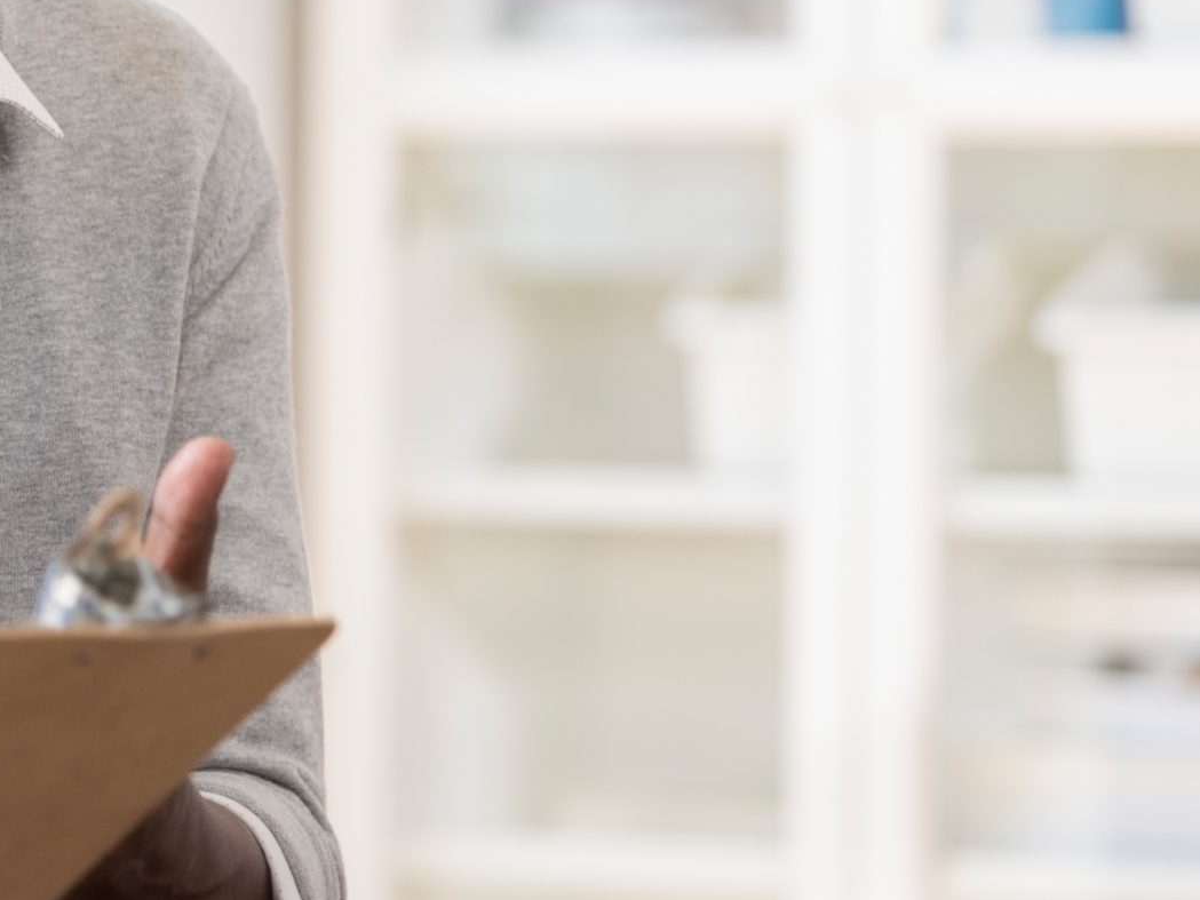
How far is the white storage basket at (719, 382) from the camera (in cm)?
553.5
